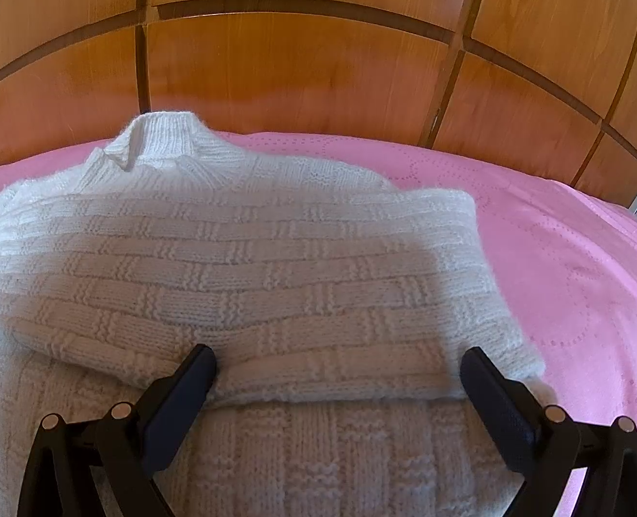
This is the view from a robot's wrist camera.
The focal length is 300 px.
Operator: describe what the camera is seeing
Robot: Two black grippers are at a partly folded white knit garment on a pink bed cover, with glossy wood panels behind it.
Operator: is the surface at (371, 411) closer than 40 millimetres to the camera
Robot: No.
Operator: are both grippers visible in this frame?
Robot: Yes, both are visible
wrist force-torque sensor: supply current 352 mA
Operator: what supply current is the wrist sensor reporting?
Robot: 352 mA
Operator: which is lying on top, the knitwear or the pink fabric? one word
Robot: Knitwear
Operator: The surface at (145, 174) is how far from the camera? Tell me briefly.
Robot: The depth of the surface at (145, 174) is 197 millimetres.
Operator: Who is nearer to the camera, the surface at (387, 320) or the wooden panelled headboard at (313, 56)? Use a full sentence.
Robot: Between the surface at (387, 320) and the wooden panelled headboard at (313, 56), the one that comes first in depth is the surface at (387, 320).
